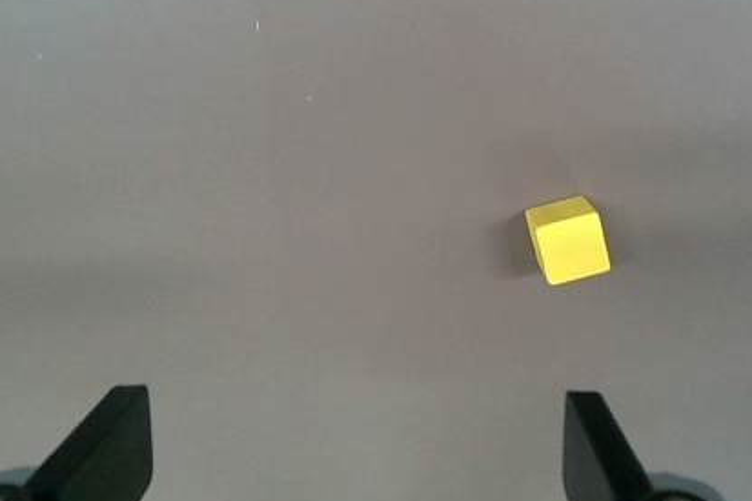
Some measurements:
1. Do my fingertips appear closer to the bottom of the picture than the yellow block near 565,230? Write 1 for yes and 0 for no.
1.
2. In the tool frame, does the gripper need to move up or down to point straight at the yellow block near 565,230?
Down.
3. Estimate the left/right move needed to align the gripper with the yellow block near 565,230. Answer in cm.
12.9 centimetres to the right.
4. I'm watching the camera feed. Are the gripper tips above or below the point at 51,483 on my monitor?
Above.
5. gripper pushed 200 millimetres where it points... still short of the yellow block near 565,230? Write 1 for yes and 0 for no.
1
